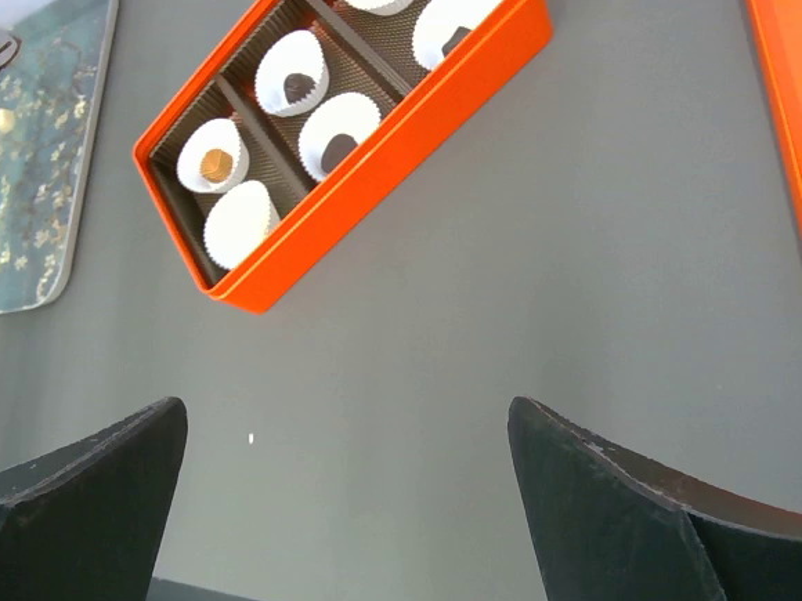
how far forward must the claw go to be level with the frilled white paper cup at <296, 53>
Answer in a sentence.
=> Ignoring sideways offset, the frilled white paper cup at <296, 53> is ahead of the fingertips along the approach axis by 15.9 in.
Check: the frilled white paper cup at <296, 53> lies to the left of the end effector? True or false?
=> True
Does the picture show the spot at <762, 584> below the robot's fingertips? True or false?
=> True.
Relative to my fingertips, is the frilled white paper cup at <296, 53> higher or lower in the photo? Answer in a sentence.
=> In the photo, the frilled white paper cup at <296, 53> appears higher than the fingertips.
